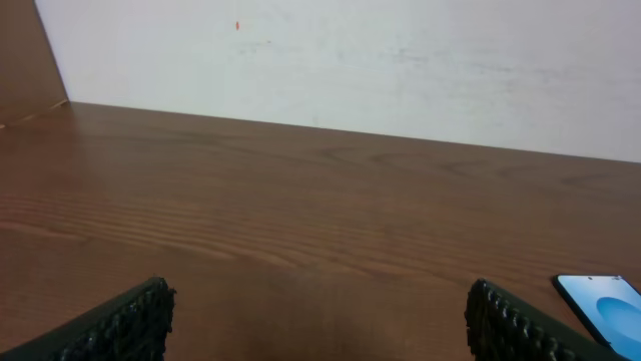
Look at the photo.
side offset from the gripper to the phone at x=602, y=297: 0.269 meters to the right.
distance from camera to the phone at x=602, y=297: 0.309 meters.
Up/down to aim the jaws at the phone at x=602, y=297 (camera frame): Down.
